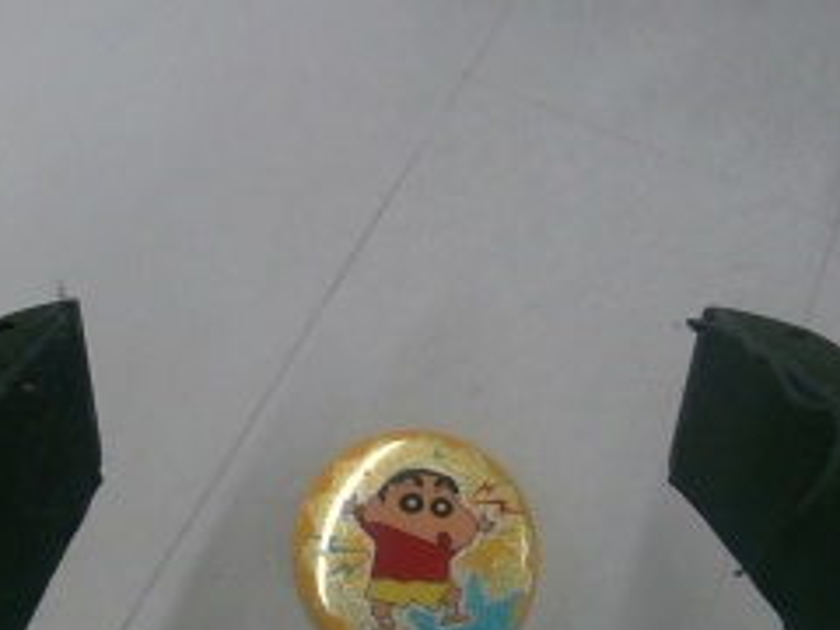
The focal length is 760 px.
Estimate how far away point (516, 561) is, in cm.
13.6
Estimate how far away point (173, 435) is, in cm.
15.0
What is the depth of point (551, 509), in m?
0.145
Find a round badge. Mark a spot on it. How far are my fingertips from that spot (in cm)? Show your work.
Where the fingertips would meet: pixel (369, 387), depth ≈ 10.8 cm
Round badge: pixel (414, 540), depth ≈ 13.6 cm
Forward = object depth − fingertip depth = 13.6 − 10.8 = 2.8 cm
Right of the fingertips ≈ 0.9 cm
Down from the fingertips ≈ 2.6 cm
Distance = √(forward² + right² + down²) = √(2.8² + 0.9² + 2.6²) = 3.9 cm
